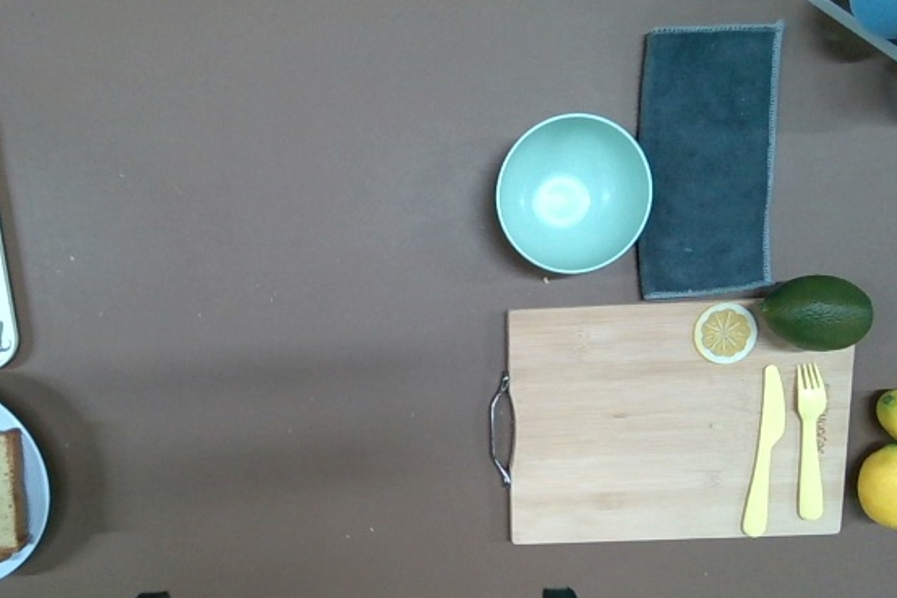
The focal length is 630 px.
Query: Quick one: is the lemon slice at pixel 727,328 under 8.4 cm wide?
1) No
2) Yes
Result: 2
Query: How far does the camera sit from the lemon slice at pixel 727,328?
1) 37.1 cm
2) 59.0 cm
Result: 2
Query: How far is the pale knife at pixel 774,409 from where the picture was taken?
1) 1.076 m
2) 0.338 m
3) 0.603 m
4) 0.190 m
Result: 3
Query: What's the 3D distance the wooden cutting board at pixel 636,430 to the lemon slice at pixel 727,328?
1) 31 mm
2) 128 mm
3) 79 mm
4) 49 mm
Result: 2
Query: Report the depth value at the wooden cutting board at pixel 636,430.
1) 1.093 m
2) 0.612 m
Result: 2
